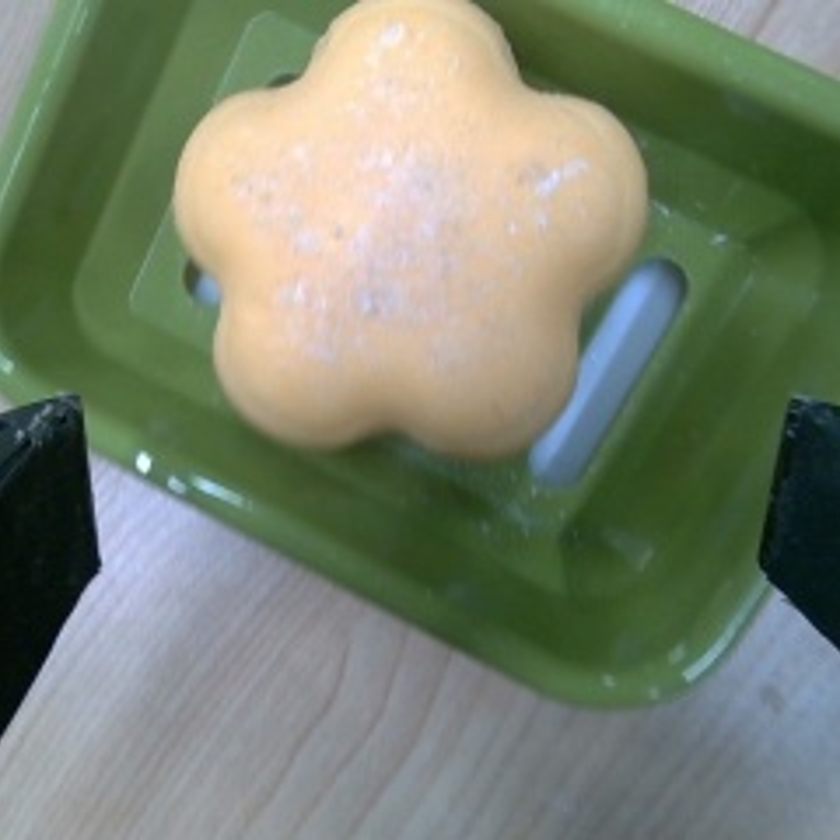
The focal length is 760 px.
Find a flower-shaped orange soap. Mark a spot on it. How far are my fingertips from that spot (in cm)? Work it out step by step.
Where the fingertips would meet: pixel (418, 433), depth: about 11.2 cm
Flower-shaped orange soap: pixel (414, 197), depth: about 9.2 cm
Ahead = object depth - fingertip depth = 9.2 - 11.2 = -2.0 cm
Right of the fingertips: about -0.2 cm
Down from the fingertips: about -2.9 cm
Distance = sqrt(ahead^2 + right^2 + down^2) = sqrt((-2.0)^2 + (-0.2)^2 + (-2.9)^2) = 3.5 cm
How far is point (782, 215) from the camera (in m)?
0.115
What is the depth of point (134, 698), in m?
0.159
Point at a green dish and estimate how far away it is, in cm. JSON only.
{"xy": [589, 586], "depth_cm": 12.3}
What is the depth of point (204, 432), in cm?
11.8
